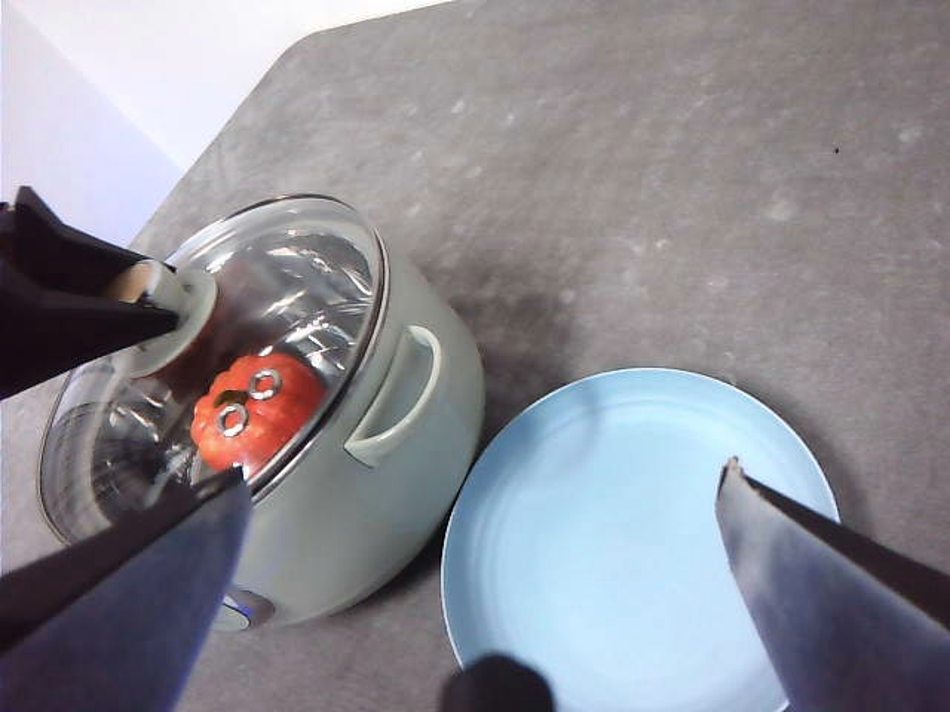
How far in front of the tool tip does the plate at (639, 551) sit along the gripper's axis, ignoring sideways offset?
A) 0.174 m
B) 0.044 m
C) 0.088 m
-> A) 0.174 m
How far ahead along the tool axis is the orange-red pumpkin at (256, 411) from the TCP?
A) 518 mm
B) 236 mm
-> B) 236 mm
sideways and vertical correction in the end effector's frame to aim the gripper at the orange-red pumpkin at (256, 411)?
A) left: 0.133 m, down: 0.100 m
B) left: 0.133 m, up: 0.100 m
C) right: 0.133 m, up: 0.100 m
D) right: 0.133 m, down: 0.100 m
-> A) left: 0.133 m, down: 0.100 m
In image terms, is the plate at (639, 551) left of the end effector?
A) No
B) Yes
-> A) No
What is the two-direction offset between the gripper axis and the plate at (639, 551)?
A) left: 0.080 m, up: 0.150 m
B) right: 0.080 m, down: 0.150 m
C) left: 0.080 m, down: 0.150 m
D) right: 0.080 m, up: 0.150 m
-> B) right: 0.080 m, down: 0.150 m
